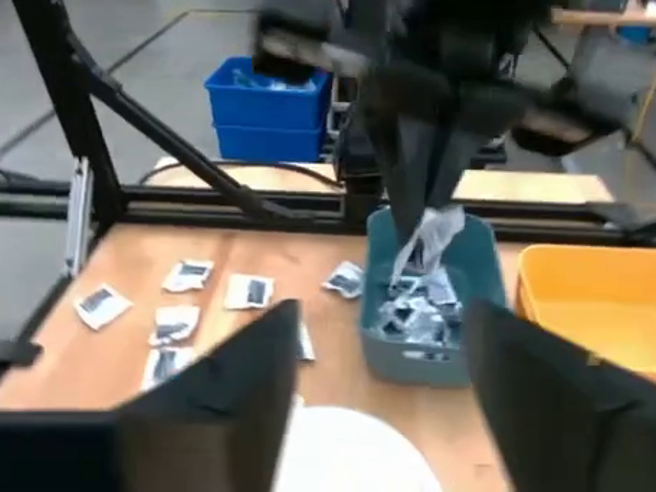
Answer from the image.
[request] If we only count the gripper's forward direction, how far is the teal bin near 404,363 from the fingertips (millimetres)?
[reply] 277 mm
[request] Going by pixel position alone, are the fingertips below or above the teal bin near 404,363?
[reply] above
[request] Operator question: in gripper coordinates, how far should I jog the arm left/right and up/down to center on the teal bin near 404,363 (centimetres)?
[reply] right by 5.6 cm, down by 21.3 cm
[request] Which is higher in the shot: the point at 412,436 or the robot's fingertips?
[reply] the robot's fingertips
